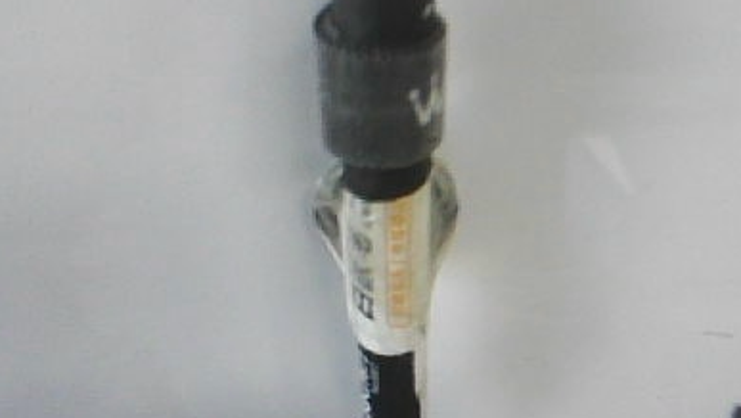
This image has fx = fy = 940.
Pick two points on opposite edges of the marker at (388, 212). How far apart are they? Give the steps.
Physical size ≈ 2.9 cm
Edge pixels: (314, 212), (456, 212)
Apparent size = 456 - 314 = 142 px
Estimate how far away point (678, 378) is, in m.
0.247
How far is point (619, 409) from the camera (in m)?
0.253
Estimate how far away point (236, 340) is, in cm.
22.5
